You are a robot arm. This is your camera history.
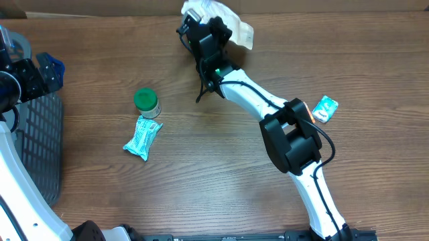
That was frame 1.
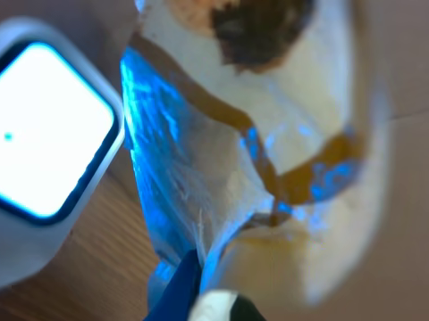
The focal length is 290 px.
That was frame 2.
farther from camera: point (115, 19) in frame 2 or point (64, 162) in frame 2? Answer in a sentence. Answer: Of point (115, 19) in frame 2 and point (64, 162) in frame 2, the one with the larger depth is point (115, 19) in frame 2.
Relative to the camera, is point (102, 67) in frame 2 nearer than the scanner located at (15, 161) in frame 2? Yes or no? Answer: no
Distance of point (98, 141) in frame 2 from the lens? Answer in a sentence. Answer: The distance from the camera to point (98, 141) in frame 2 is 17.3 centimetres.
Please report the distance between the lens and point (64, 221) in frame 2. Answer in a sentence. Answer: Point (64, 221) in frame 2 sits 15.5 centimetres from the camera.
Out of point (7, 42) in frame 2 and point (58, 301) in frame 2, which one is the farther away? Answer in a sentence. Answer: Of point (7, 42) in frame 2 and point (58, 301) in frame 2, the one sitting further away is point (58, 301) in frame 2.
